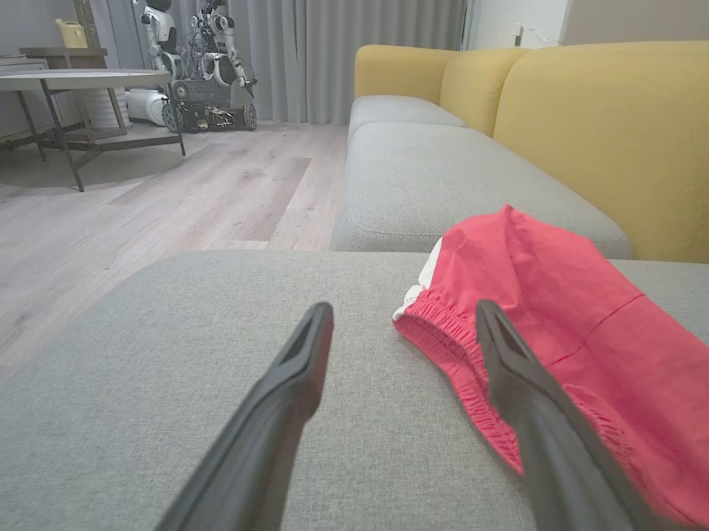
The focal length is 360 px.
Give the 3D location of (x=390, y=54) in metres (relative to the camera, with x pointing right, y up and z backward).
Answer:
(0.262, 1.530, -2.628)

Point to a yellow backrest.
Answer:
(668, 147)

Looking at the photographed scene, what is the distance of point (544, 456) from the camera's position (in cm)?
5.9

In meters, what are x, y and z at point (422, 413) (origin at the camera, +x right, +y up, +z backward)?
(0.046, -0.100, -0.234)

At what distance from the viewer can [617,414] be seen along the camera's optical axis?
0.187m

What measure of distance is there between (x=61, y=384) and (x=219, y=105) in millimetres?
3248

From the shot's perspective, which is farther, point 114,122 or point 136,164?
point 114,122

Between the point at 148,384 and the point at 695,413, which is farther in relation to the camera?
the point at 148,384

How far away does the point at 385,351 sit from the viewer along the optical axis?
28.6cm

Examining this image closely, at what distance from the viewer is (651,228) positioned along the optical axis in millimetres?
619

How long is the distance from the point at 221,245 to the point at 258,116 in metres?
2.777

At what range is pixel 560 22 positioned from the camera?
1.551 metres

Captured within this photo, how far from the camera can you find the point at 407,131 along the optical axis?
127.8cm

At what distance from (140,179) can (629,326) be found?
2.169 metres

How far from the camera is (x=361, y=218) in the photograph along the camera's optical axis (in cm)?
65.2

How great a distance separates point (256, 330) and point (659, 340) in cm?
29.5

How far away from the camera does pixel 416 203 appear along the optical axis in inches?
26.18

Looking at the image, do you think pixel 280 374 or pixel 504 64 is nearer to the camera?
pixel 280 374

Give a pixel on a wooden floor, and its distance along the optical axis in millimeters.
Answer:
(77, 222), 1460 millimeters
